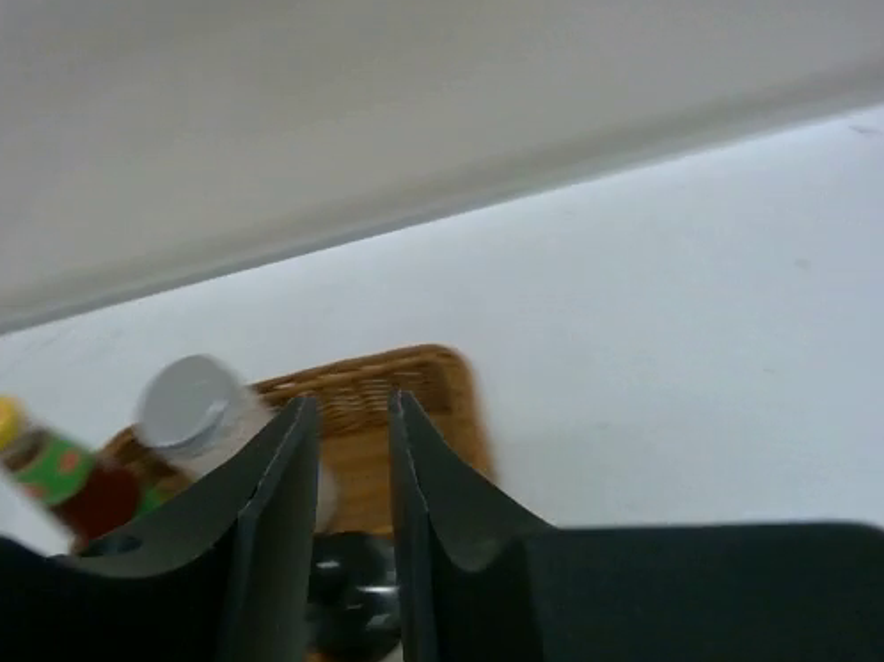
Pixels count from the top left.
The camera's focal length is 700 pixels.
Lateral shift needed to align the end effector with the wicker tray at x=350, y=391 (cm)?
1.1 centimeters left
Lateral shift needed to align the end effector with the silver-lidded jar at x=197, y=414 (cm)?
8.9 centimeters left
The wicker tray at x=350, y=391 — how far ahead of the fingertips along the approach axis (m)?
About 0.195 meters
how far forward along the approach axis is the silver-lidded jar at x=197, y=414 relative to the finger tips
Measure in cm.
About 12.0 centimeters
